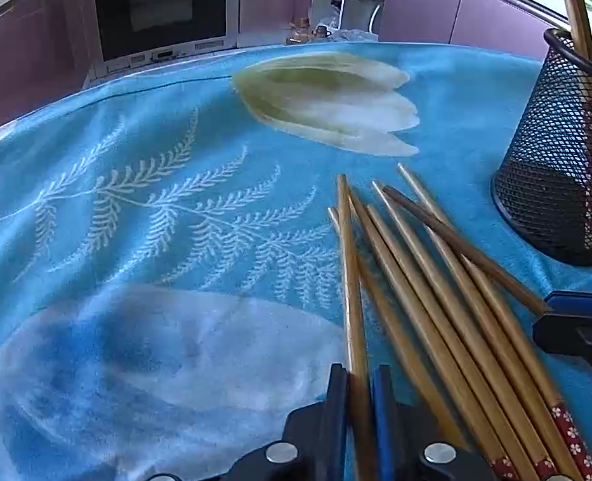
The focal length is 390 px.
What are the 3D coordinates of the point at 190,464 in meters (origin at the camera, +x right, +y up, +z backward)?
(-0.036, -0.068, -0.104)

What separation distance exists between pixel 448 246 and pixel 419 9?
3.987ft

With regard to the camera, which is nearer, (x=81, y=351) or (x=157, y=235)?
(x=81, y=351)

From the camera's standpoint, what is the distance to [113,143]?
0.657ft

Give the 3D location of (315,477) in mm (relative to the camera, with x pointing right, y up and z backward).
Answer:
(2, -49, -71)

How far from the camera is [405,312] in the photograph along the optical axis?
144mm

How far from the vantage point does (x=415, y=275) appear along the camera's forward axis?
0.495 ft

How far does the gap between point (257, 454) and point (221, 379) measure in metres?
0.05

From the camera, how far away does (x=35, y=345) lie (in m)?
0.13

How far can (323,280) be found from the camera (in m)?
0.15

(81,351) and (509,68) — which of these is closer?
(81,351)

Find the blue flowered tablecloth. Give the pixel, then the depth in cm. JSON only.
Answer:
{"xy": [131, 224], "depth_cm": 17.1}

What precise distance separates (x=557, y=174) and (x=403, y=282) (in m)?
0.09

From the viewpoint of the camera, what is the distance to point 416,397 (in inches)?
4.70

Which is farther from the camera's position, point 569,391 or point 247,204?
point 247,204

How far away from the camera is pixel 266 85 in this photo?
0.800 feet

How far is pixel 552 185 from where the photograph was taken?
155 mm

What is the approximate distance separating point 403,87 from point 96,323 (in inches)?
9.83
